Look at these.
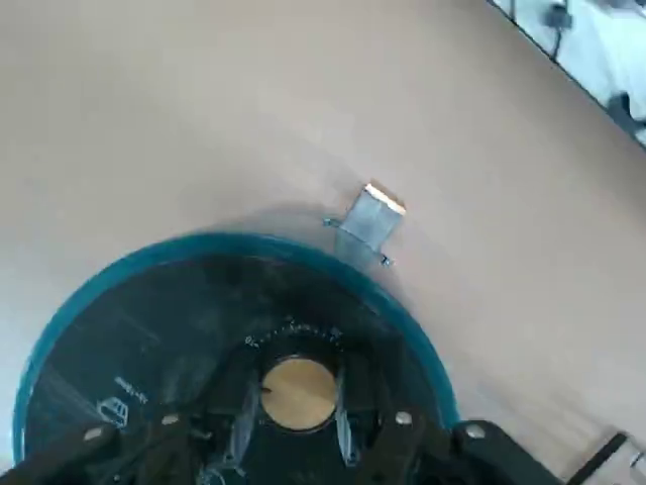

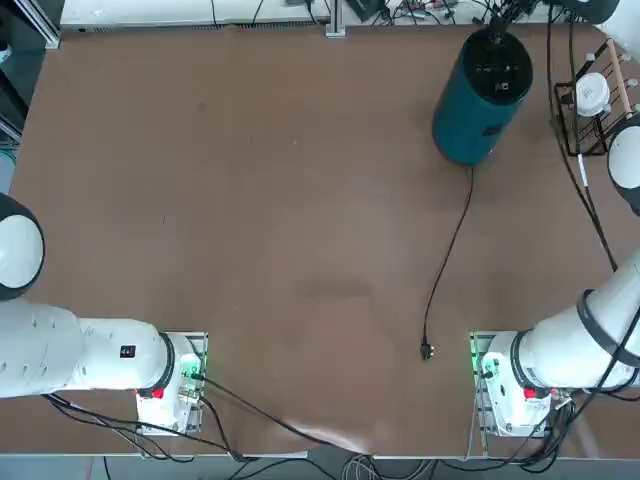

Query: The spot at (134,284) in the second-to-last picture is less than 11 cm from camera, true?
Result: No
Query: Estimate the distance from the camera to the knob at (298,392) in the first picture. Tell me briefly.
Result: Estimated at 15.3 cm.
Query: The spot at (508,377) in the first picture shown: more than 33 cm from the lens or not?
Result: Yes
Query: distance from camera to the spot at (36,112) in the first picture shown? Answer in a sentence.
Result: It's about 42.7 cm away.
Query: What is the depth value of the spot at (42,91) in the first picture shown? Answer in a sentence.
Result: It's roughly 42.4 cm from the lens.
